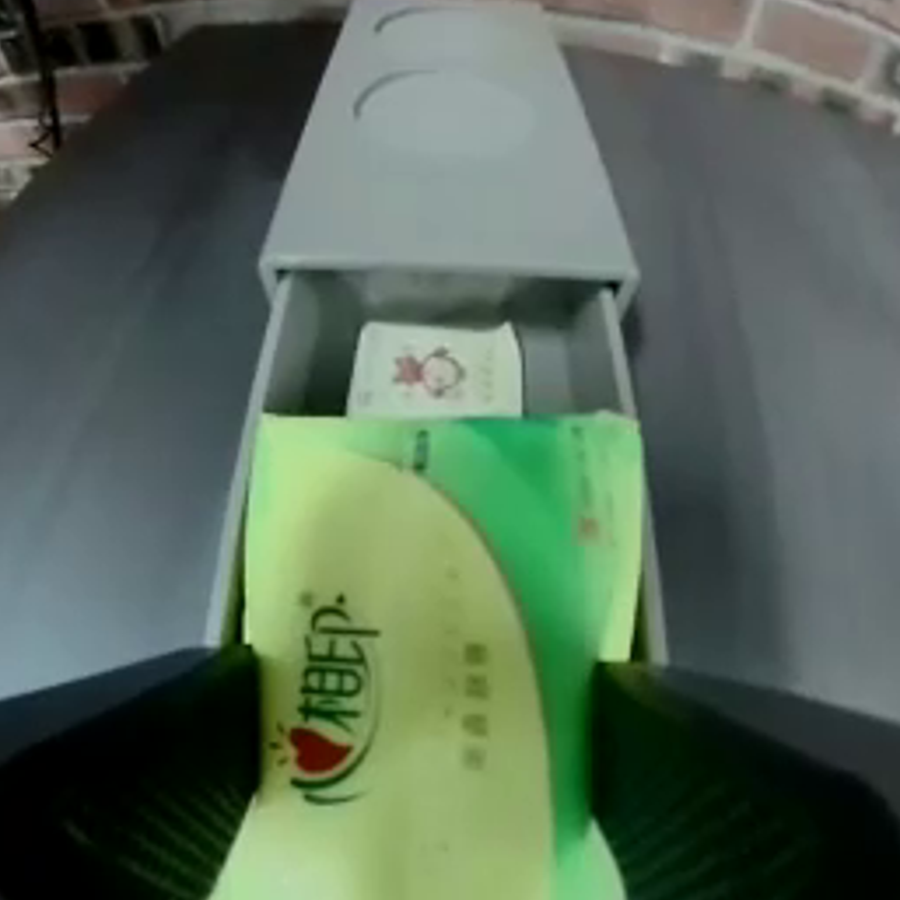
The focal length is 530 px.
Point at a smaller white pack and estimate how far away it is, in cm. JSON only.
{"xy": [435, 372], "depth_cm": 18.7}
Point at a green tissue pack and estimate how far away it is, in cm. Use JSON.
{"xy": [428, 702], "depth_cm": 9.3}
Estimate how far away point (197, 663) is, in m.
0.079
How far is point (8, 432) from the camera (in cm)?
19.9
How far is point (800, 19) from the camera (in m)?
0.329
